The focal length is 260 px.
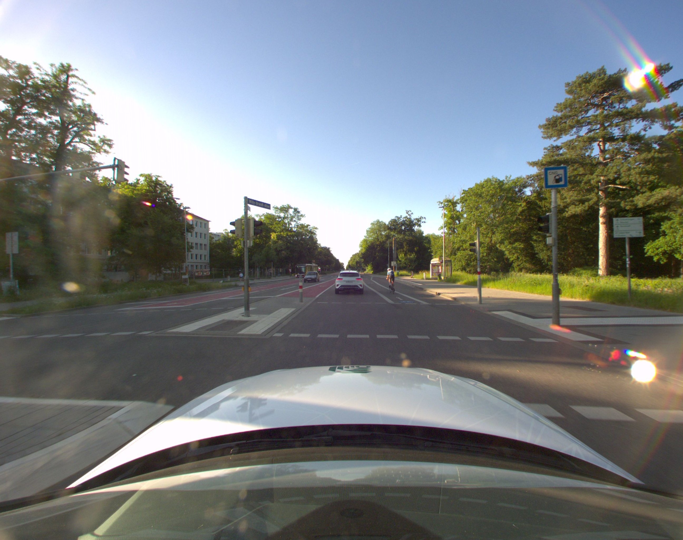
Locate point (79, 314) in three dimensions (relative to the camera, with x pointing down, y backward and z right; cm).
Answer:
(206, -1174, -1227)

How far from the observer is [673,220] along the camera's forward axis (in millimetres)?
28647

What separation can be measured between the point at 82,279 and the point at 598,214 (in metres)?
64.8

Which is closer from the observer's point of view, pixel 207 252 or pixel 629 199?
pixel 629 199

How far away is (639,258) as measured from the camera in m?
38.5

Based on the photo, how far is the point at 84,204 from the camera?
21125 mm

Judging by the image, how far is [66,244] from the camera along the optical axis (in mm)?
19313

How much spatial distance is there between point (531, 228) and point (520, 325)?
58.7 meters

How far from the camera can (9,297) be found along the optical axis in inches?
586

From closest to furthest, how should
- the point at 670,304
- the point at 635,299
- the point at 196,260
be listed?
the point at 670,304 < the point at 635,299 < the point at 196,260

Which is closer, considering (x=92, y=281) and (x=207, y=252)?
(x=92, y=281)

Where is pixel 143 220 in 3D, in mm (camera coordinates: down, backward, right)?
(-5771, -30821, -24508)

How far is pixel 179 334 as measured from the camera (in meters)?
6.12

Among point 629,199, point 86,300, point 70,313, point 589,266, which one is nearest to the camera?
point 70,313

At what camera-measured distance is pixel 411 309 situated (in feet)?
32.5

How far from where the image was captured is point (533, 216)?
5241cm

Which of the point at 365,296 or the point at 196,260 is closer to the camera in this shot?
the point at 365,296

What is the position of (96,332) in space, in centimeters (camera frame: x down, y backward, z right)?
(169, -686, -671)

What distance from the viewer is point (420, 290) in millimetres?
19727

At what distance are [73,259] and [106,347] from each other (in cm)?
2088

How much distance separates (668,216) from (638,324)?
41.1 meters

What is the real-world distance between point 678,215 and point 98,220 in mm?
58197

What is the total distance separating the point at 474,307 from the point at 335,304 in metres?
5.79
